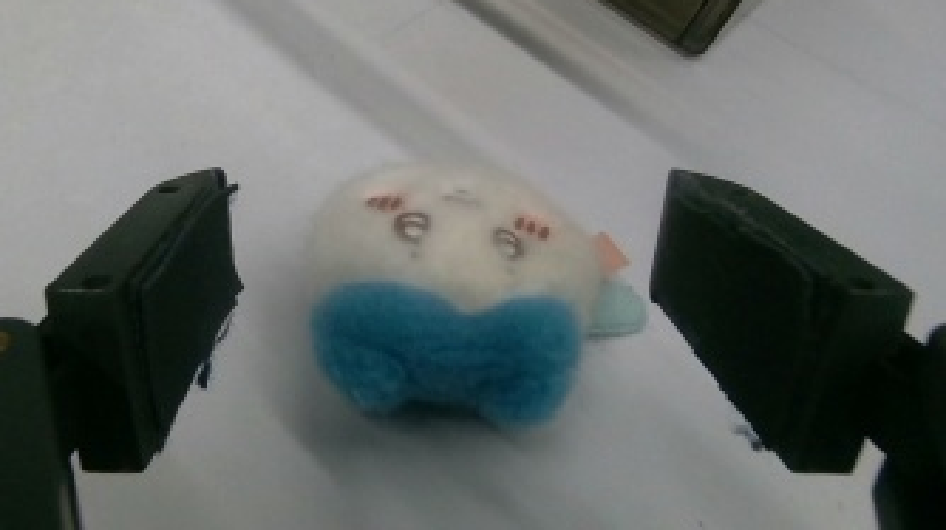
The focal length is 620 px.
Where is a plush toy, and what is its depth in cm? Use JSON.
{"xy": [468, 284], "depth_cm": 12.0}
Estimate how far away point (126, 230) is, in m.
0.078
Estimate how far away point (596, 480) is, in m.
0.134
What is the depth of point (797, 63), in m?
0.242
